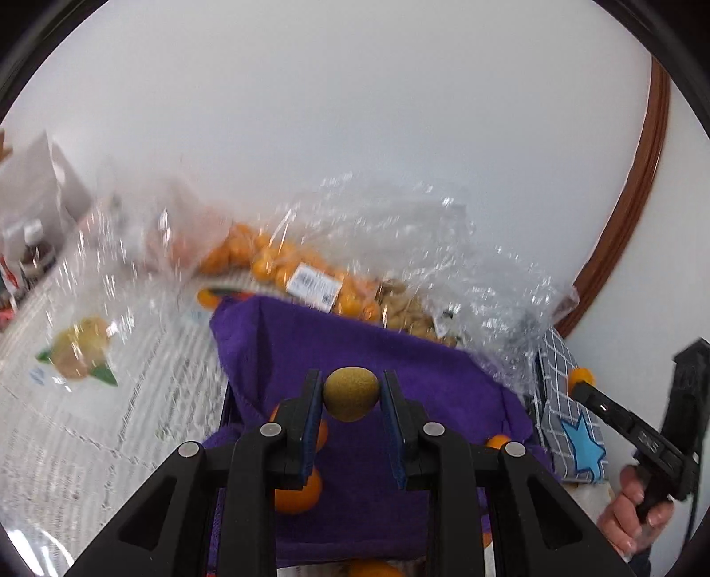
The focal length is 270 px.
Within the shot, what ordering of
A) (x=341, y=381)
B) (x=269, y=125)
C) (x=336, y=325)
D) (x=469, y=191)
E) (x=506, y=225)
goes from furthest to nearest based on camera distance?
(x=506, y=225) > (x=469, y=191) > (x=269, y=125) > (x=336, y=325) > (x=341, y=381)

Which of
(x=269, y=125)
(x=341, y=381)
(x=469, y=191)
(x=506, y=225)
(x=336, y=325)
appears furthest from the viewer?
(x=506, y=225)

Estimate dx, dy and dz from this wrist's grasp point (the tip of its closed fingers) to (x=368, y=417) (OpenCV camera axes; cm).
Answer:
(1.6, 6.2, 9.7)

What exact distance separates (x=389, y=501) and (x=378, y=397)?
0.119m

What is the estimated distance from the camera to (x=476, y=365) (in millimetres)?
316

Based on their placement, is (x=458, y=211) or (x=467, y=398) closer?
(x=467, y=398)

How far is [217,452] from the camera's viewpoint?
70mm

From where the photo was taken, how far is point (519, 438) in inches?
9.98

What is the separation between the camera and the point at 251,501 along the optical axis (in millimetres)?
50

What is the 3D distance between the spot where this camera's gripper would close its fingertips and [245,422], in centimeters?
8.3

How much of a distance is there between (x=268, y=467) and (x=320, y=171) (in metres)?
0.368

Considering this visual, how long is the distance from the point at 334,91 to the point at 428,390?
396 millimetres

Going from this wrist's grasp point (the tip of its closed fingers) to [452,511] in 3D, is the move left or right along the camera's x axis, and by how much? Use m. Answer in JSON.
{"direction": "right", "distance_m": 0.024}

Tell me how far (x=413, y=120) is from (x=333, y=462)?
1.376 ft

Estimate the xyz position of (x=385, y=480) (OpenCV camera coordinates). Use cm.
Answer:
(2.7, 13.5, 18.1)

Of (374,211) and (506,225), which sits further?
(506,225)

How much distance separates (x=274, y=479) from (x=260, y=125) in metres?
0.387

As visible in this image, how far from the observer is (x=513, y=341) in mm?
346

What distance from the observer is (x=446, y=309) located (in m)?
0.344

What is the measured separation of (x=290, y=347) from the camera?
247 millimetres

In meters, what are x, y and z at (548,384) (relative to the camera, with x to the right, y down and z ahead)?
(0.309, 0.119, 0.333)

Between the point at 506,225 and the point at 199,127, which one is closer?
the point at 199,127

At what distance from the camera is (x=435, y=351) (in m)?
0.309

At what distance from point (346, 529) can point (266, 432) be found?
0.423 ft

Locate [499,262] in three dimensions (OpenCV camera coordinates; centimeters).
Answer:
(19.6, -6.0, 31.8)

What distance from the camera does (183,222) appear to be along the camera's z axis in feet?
0.748

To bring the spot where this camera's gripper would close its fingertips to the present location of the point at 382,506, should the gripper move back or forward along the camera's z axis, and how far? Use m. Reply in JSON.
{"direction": "forward", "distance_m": 0.031}
